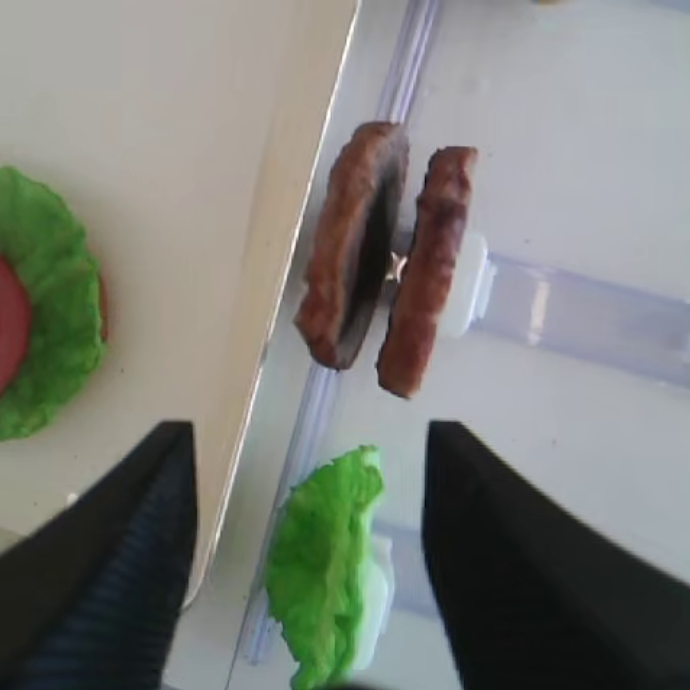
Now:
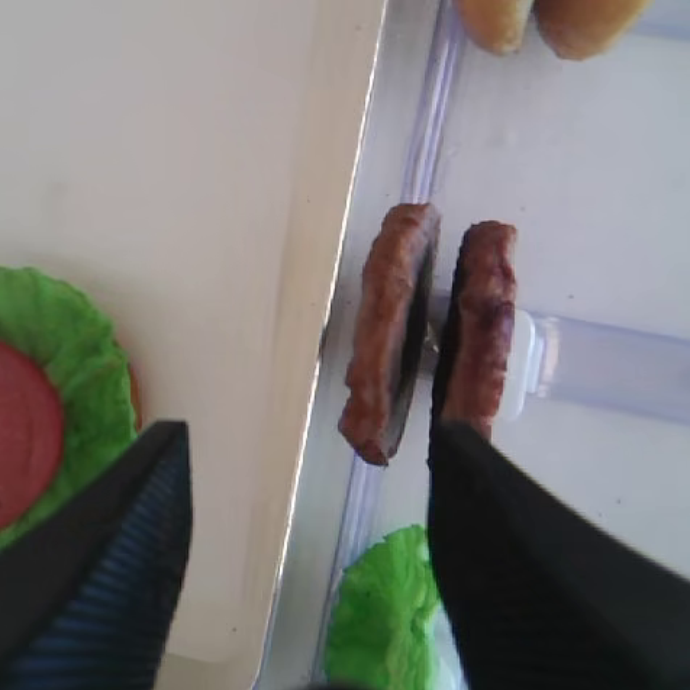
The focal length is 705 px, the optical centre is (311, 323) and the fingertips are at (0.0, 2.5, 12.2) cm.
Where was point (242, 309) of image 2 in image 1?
[215, 228]
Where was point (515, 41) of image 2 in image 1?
out of view
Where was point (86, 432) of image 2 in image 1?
[52, 334]
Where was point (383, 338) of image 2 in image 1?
[342, 233]
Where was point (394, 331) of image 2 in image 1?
[353, 227]
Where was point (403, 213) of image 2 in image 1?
[373, 127]
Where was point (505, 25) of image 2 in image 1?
out of view
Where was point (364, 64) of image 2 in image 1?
[348, 8]
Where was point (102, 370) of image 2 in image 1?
[72, 274]
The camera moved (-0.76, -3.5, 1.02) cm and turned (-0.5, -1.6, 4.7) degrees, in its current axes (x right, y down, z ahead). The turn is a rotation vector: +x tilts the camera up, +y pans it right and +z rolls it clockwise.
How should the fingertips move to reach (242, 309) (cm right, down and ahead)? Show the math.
Match in image 1: (215, 228)
Lens distortion: small
Without the rotation = (215, 228) rotated by (0.5, 1.6, -4.7) degrees = (227, 229)
Parallax in y = 229 - 309 = -80 px
Pixels from centre = 229 - 323 = -94 px
Depth = (focal length × move down - pixels from centre × move ahead) / parallax = (705 × (-3.5) - (-94) × 1.02) / (-80) = (-2467.5 - (-95.88)) / (-80) = -2371.62 / (-80) = 29.6 cm
Right of the camera = (x - centre x) × depth / focal length = (242 - 311) × 29.6 / 705 = -2.9 cm
Down from the camera = (y - centre y) × depth / focal length = (309 - 323) × 29.6 / 705 = -0.6 cm
Offset = (right, down, depth) - fingertips = (-2.9, -0.6, 29.6) - (0.0, 2.5, 12.2) = (-2.9, -3.1, 17.4) cm
Is that point where the fingertips would close? no
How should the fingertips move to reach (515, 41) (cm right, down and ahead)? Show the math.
Match in image 1: out of view, so can't triangulate
Depth ≈ 24.4 cm
Right of the camera ≈ 7.0 cm
Down from the camera ≈ -9.6 cm
Offset = (right, down, depth) - fingertips = (7.0, -9.6, 24.4) - (0.0, 2.5, 12.2) = (7.0, -12.1, 12.2) cm
Is that point where the fingertips would close? no
